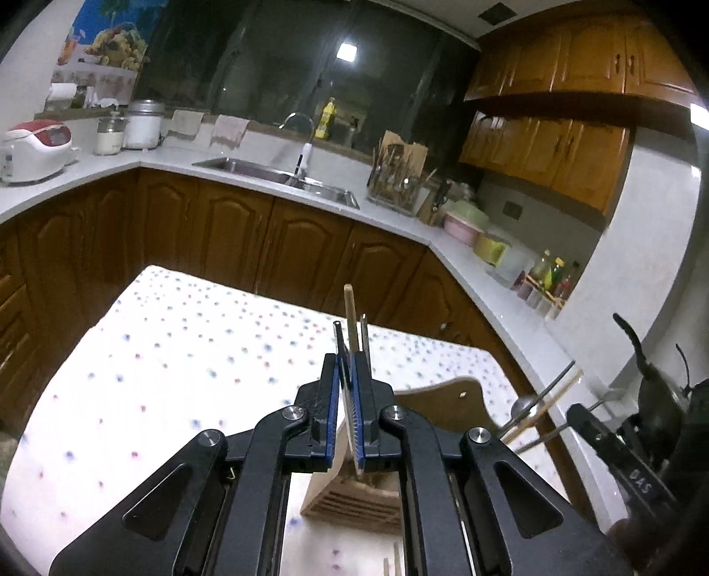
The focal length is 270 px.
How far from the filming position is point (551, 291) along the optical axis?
0.92m

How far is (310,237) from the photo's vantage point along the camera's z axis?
1.16 m

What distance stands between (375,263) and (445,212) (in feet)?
2.09

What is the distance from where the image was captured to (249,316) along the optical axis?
1.402 ft

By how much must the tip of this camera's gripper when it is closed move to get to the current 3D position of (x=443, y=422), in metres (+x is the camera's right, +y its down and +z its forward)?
(0.081, 0.070, 0.059)

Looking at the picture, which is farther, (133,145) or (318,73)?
(318,73)

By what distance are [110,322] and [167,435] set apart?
0.646 feet

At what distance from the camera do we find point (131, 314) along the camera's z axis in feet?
1.05

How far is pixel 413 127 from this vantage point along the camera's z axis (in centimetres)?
153.0

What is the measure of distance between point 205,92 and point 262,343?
6.158 ft

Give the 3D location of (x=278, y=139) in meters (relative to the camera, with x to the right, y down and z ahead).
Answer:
(-0.365, -0.886, 1.395)

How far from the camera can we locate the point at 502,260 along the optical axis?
985 millimetres

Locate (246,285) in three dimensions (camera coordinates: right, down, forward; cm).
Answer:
(-45.6, -2.7, 125.7)

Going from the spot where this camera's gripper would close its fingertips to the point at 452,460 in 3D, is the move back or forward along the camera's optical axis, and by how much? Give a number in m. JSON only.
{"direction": "back", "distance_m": 0.070}

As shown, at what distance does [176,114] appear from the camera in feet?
3.95

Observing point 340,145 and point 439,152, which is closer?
point 340,145

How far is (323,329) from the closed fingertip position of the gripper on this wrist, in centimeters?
33.9

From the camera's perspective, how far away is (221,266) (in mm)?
1199

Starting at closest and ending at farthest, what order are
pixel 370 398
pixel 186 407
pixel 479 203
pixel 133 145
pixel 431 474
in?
pixel 431 474, pixel 370 398, pixel 186 407, pixel 133 145, pixel 479 203

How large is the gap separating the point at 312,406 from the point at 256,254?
46.24 inches

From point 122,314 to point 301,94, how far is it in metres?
1.68

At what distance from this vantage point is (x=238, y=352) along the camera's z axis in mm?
355

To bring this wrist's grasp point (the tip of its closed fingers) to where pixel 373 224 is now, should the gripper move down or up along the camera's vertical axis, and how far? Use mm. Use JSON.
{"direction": "up", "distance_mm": 320}

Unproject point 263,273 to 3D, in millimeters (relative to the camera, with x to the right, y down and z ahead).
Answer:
(-359, -83, 1231)

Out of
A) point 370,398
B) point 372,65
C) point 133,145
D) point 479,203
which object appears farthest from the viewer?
point 479,203

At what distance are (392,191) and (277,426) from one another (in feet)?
4.90
